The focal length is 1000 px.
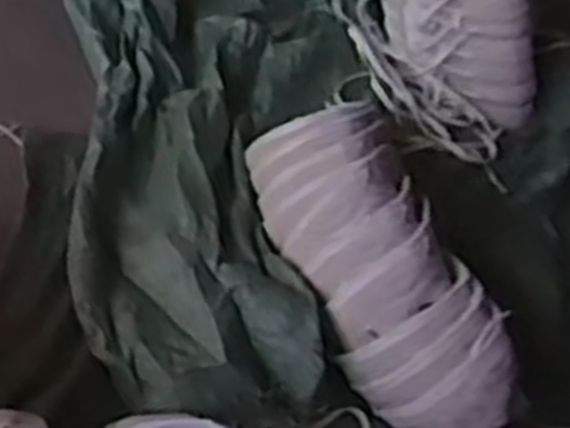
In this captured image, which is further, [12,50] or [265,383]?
[12,50]

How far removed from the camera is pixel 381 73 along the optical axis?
154.9cm

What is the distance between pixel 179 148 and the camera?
1208 millimetres

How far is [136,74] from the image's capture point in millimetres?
1320

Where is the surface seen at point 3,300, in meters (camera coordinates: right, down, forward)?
(-0.320, 0.097, 1.118)

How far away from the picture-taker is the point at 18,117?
1.23 meters

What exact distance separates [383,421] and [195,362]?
22.3 cm

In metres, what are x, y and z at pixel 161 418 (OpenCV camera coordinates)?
(-0.111, 0.185, 0.900)

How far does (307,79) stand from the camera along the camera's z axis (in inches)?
57.55

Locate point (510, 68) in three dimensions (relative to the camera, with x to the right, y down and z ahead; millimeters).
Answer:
(311, -202, 1538)

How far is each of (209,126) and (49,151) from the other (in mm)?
201

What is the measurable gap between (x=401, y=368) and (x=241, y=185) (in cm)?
29.9

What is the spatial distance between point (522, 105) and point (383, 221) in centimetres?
47.0

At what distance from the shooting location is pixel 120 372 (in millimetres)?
1009

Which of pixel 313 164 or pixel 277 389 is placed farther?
pixel 313 164

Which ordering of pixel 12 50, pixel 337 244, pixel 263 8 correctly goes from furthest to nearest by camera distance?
pixel 263 8
pixel 12 50
pixel 337 244

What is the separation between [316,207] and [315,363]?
189mm

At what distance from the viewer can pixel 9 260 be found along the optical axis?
1.14 meters

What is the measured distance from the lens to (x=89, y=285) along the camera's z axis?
1.03 m

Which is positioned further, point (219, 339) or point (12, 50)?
point (12, 50)

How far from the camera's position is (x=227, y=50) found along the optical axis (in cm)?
141.8

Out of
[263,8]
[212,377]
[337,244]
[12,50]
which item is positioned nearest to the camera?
[212,377]

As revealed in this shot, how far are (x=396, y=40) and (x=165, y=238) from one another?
649 millimetres
